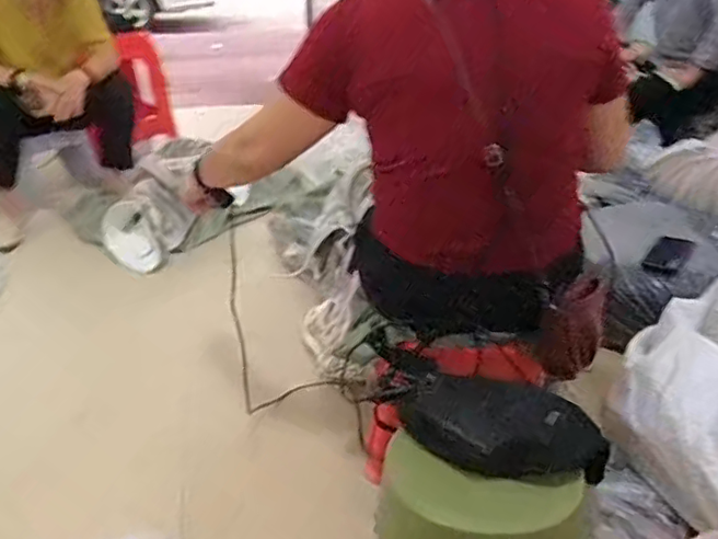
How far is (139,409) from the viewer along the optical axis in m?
1.31

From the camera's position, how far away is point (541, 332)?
95.9cm

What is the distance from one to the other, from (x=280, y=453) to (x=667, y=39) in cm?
198.2

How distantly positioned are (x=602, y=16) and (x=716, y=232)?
90.7 cm

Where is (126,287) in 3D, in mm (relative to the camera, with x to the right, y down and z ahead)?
(-638, 50, 1773)

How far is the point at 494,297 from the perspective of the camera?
94.9 cm

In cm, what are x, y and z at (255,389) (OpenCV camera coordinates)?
(-21.8, 25.3, 136.6)

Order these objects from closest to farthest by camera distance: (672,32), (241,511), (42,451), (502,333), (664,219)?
(502,333) → (241,511) → (42,451) → (664,219) → (672,32)

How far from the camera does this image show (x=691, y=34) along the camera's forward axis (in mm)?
2205

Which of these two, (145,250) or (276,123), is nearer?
(276,123)

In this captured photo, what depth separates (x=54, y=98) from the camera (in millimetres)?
1827

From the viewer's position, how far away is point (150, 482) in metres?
1.20

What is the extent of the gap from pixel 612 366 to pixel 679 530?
0.48 metres

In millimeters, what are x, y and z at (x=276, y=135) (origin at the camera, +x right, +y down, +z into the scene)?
(-129, -209, 1009)

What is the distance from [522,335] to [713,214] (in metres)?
0.94

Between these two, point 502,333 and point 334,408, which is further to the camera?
point 334,408

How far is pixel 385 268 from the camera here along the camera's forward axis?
3.232 ft

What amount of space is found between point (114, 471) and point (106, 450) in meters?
0.05

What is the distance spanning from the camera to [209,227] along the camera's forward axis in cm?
208.1

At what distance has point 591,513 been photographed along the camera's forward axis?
0.93 m

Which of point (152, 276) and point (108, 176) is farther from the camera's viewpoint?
point (108, 176)

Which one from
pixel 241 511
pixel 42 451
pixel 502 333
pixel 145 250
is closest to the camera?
pixel 502 333

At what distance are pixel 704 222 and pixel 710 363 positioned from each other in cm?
75.1
